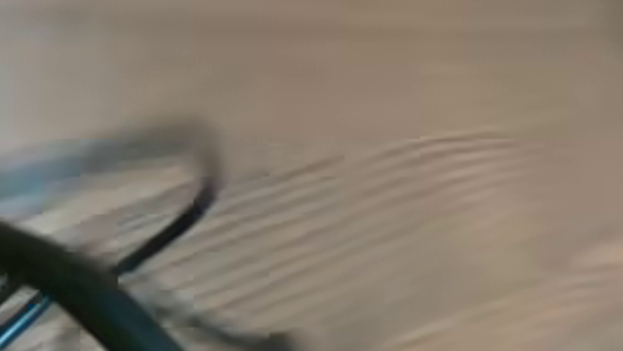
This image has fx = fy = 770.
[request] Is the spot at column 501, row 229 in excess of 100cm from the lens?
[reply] No
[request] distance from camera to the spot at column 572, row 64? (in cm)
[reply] 72.8cm
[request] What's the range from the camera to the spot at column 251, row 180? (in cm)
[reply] 42.4cm
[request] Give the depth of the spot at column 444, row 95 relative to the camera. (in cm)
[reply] 57.3cm
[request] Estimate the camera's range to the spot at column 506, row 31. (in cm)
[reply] 65.5cm
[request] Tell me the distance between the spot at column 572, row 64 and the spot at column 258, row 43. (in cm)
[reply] 38.9cm
